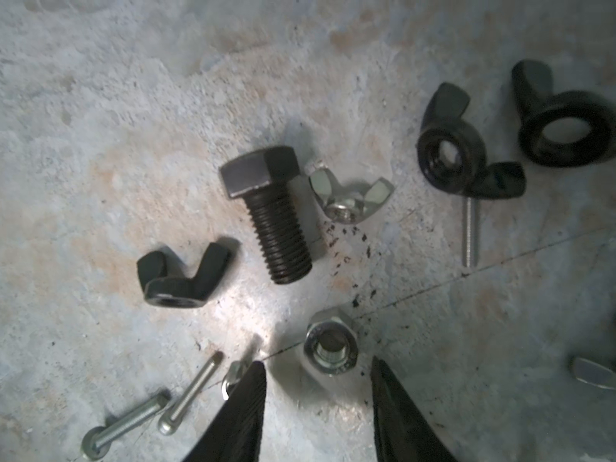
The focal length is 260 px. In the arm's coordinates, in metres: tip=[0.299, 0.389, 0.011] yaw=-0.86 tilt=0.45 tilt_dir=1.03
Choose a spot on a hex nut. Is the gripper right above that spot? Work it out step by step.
Hex nut: at (329, 345)
Spot straight below the gripper: (311, 370)
Gap right in the image ~ 0.008 m
Gap up in the image ~ 0.012 m
Image right, in the arm's axes = (cos(yaw), sin(yaw)) = (cos(-0.86), sin(-0.86)) = (0.652, -0.758)
Image up, in the arm's axes = (-sin(yaw), cos(yaw)) = (0.758, 0.652)
Move = gap right * image right + gap up * image up = 0.008 * (0.652, -0.758) + 0.012 * (0.758, 0.652) = (0.014, 0.002) m
Goal = tip + move = (0.299, 0.389) + (0.014, 0.002) = (0.313, 0.391) m
Length of the move = sqrt(0.014**2 + 0.002**2) = 0.014 m
Lined up (within 0.02 m)? 0.014 < 0.02, so yes
